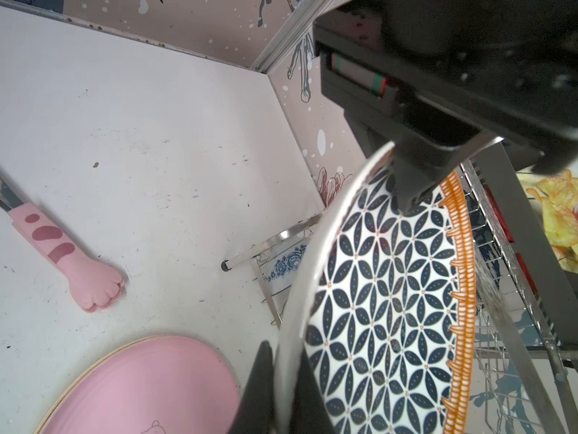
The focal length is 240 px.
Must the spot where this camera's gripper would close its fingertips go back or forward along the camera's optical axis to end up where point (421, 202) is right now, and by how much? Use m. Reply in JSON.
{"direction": "forward", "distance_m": 0.056}

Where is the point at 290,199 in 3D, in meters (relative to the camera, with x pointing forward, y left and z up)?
(0.587, -0.003, 0.041)

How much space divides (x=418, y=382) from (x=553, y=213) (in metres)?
0.35

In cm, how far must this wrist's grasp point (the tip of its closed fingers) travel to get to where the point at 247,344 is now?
33.2

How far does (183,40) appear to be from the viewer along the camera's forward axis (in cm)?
53.4

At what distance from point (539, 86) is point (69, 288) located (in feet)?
1.24

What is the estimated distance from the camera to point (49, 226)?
0.813 ft

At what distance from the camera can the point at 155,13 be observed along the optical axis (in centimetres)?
45.7

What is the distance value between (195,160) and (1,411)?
34.6 centimetres

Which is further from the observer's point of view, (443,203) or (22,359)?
(22,359)

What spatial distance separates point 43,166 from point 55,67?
0.14 meters

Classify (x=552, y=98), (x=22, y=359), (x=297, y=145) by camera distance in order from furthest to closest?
(x=297, y=145) → (x=22, y=359) → (x=552, y=98)

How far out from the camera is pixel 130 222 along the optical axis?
32.4 cm

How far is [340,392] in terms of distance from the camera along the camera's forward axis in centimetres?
13.7

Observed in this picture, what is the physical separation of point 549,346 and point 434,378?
0.33m

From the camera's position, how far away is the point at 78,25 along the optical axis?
14.12 inches

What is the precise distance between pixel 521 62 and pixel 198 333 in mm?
385

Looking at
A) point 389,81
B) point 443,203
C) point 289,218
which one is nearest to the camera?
point 389,81

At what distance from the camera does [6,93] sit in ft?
0.90

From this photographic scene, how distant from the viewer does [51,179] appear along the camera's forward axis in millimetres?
278

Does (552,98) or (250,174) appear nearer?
(552,98)

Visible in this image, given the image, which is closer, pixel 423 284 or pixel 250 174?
pixel 423 284

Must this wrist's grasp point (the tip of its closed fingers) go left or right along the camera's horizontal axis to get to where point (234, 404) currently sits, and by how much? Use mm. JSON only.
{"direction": "left", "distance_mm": 65}

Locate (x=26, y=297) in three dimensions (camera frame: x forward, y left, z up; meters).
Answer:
(0.236, 0.263, -0.075)

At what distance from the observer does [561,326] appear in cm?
36.0

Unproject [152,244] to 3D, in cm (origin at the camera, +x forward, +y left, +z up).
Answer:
(33.6, 19.2, -3.6)

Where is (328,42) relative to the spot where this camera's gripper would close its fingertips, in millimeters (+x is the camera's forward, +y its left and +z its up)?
(4, -20, 116)
